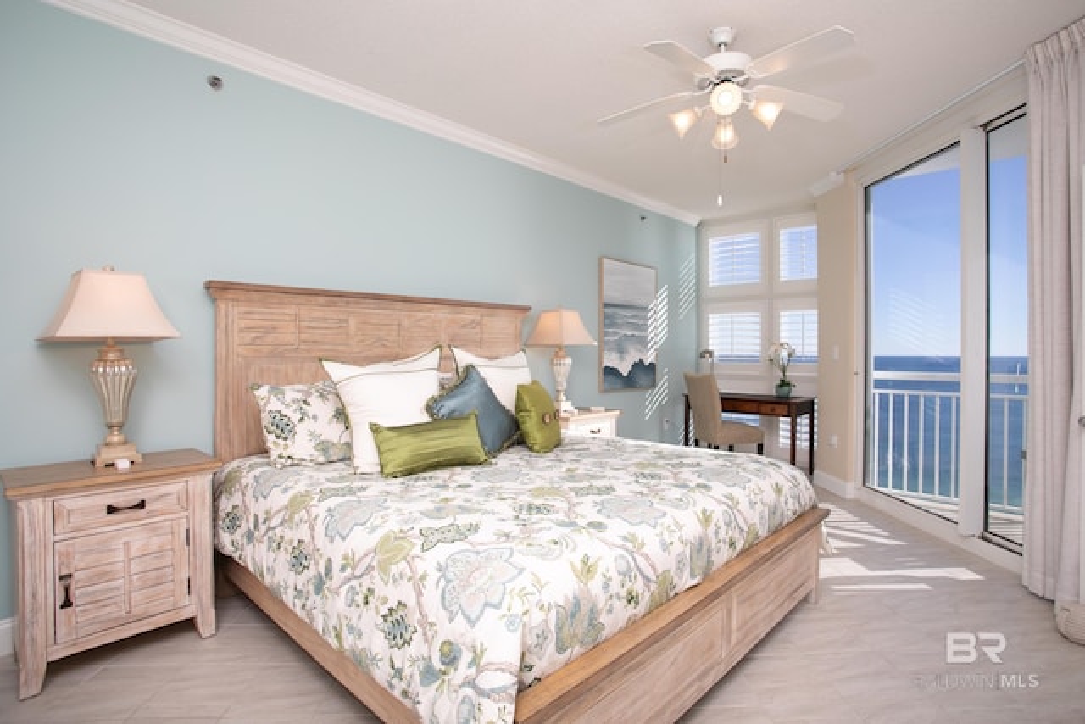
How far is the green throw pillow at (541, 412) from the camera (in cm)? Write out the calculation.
Opposite edges: (528, 382), (547, 452)
True size: about 37.0 cm
Size in pixels = sqrt((547 - 528)^2 + (452 - 382)^2) = 73 px
Focal length: about 540 px
Distance from the camera = focal length * true size / size in pixels = 540 * 37.0 / 73 = 273.7 cm
